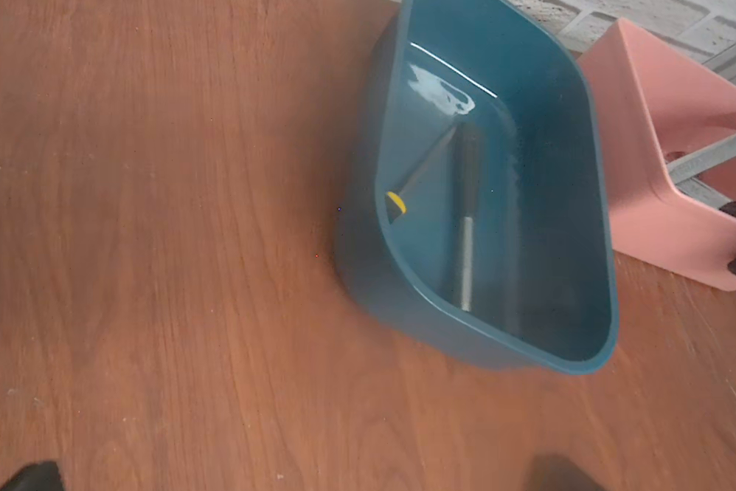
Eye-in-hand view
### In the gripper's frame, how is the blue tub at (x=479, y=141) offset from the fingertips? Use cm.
Right by 13.5 cm; down by 5.5 cm; forward by 28.7 cm

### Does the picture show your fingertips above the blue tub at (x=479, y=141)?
No

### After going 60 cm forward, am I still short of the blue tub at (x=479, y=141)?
No

